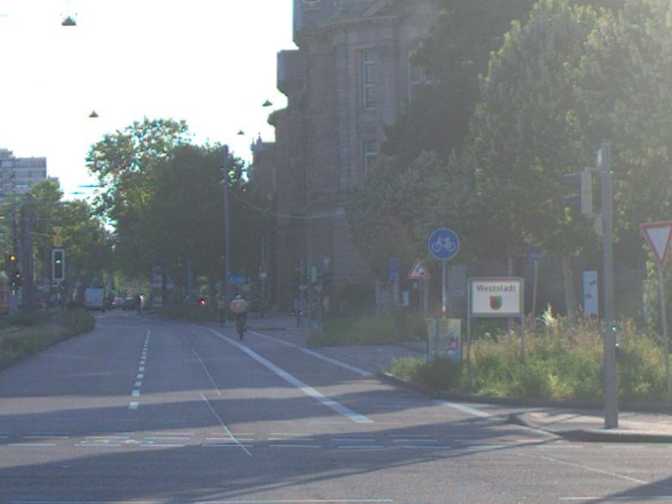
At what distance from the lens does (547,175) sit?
211ft

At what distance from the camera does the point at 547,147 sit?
210 ft

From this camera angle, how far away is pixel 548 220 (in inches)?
2538

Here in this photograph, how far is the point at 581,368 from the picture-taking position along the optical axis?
169ft

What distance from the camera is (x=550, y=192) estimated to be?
6418 centimetres

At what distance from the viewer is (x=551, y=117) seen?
63694 mm
